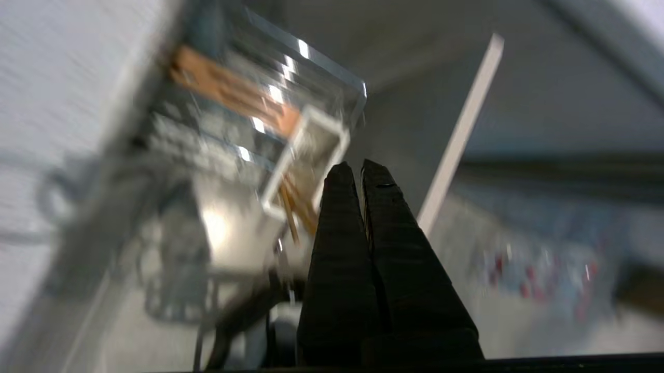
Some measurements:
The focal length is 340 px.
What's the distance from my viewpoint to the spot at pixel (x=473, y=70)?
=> About 40.5cm.
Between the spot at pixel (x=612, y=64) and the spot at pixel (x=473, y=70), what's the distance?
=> About 13.8cm.
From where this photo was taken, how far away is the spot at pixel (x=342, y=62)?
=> About 61.1cm.
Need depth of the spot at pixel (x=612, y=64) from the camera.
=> About 35.4cm.
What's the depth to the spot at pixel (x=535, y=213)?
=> About 78.2cm.
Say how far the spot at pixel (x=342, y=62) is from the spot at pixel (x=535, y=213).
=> About 56.9cm.
